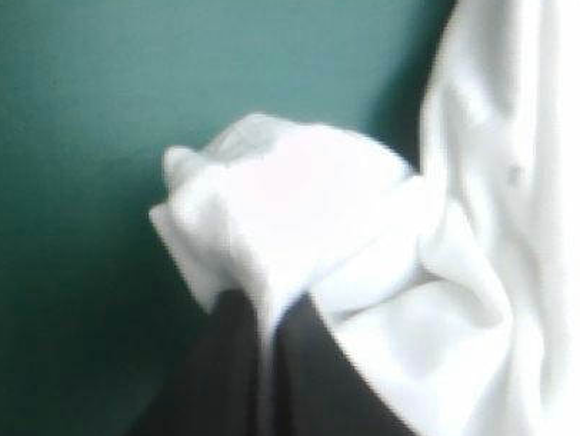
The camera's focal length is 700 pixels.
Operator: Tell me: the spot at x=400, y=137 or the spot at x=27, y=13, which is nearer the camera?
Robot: The spot at x=27, y=13.
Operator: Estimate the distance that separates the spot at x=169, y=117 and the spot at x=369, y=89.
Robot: Around 2.4 in.
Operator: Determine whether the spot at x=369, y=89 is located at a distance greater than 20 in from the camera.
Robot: No.
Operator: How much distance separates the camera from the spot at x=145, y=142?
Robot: Around 7.6 in.
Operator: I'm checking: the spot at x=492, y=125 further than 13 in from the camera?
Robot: No.
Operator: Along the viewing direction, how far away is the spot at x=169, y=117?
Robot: Around 7.7 in.
